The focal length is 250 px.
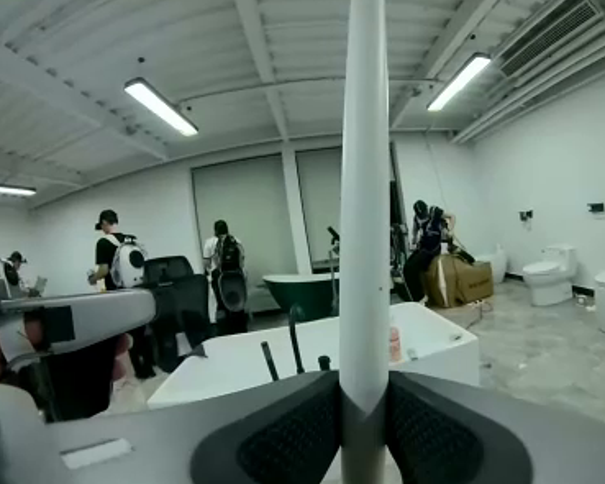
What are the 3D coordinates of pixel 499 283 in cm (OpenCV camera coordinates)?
(290.9, 63.1, 290.4)

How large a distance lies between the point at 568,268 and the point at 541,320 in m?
0.780

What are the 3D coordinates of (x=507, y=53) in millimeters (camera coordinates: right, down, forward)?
(1978, -2025, 1606)

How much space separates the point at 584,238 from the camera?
160.9 centimetres

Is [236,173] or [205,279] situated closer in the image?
[205,279]

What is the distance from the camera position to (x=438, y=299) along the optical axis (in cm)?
264.6

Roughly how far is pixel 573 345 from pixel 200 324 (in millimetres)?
2724

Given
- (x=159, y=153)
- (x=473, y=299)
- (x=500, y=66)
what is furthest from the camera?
(x=159, y=153)

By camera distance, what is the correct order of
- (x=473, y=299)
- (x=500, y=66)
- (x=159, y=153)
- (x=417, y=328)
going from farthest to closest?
(x=159, y=153) > (x=473, y=299) > (x=500, y=66) > (x=417, y=328)

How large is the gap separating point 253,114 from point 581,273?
4.612 meters

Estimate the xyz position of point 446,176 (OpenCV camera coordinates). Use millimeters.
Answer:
(2364, -1131, 3567)

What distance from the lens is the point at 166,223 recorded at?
396.5cm

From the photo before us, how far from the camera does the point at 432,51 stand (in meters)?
1.833

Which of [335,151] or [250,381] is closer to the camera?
[250,381]

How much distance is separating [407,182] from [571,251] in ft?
8.360

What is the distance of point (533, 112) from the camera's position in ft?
6.725

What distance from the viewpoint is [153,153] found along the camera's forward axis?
3371 mm

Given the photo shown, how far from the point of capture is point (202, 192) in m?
4.026

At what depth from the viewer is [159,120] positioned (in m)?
2.875

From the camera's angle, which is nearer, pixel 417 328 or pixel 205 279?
pixel 417 328

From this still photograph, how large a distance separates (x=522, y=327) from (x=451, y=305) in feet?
3.149

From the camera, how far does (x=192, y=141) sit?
3693 mm

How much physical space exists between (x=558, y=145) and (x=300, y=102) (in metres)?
3.262
